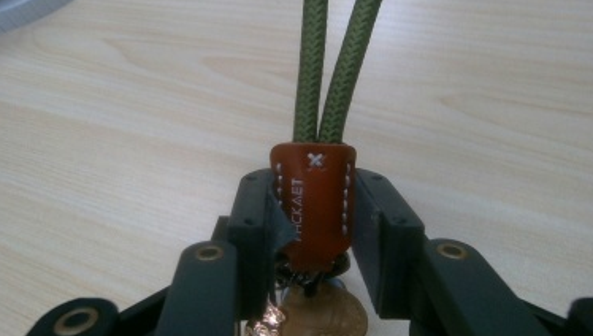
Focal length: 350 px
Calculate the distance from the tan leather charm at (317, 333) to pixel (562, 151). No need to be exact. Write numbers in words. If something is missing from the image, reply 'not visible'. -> One hundred fifty-four millimetres.
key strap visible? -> Yes.
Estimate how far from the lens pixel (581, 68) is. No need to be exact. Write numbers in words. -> One hundred ninety-two millimetres.
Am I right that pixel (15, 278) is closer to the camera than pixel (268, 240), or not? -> No.
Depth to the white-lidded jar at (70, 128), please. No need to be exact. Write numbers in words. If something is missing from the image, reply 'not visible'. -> not visible
